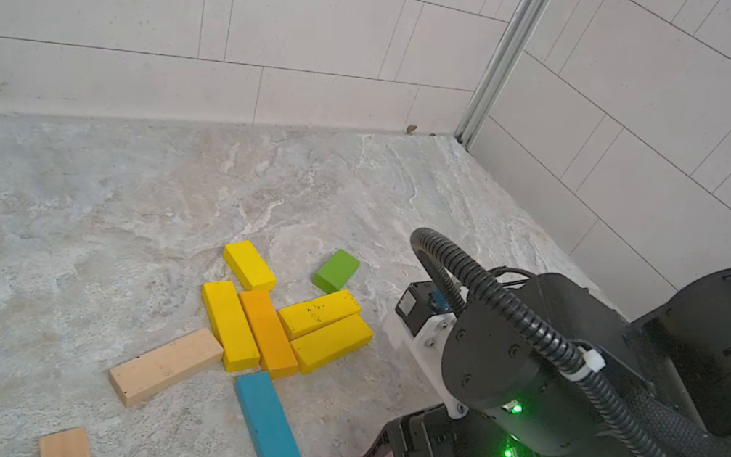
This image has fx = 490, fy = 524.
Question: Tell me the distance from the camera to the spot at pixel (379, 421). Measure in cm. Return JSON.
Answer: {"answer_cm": 42.7}

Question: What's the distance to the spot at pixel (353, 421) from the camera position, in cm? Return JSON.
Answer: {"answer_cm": 41.6}

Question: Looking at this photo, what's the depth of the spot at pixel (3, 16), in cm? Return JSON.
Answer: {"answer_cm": 51.4}

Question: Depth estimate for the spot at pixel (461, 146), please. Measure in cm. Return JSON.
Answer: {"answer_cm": 94.7}

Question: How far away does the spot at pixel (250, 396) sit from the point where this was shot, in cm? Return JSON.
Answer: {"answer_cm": 38.9}

